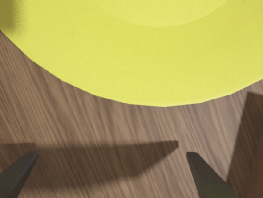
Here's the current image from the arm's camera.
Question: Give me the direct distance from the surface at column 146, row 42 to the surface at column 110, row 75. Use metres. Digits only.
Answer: 0.034

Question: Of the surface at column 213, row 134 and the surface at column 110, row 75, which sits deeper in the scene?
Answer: surface at column 213, row 134

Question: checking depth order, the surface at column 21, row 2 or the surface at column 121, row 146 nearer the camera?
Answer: surface at column 21, row 2

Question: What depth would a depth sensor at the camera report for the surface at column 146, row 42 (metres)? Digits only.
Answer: 0.151

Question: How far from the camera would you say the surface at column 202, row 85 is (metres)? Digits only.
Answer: 0.143

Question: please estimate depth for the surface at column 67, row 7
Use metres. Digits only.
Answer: 0.146

